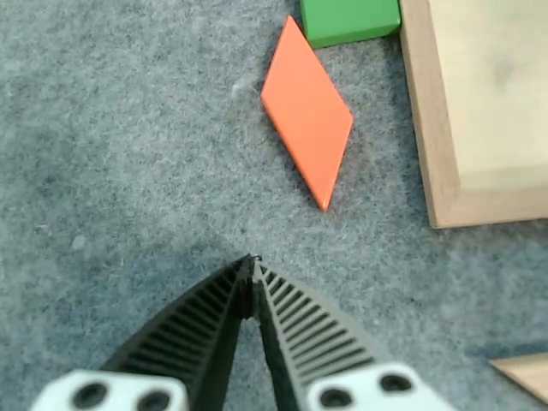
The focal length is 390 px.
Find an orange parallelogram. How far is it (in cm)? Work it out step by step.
Position in the image: (306, 112)
Endpoints: (277, 130), (340, 94)
Apparent size = √((340 - 277)² + (130 - 94)²) = 73 px
Actual size ≈ 2.6 cm
Distance from the camera = focal length · actual size / apparent size = 390 · 2.6 / 73 = 13.9 cm
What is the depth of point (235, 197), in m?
0.145
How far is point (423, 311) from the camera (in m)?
0.128
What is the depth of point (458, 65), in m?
0.138
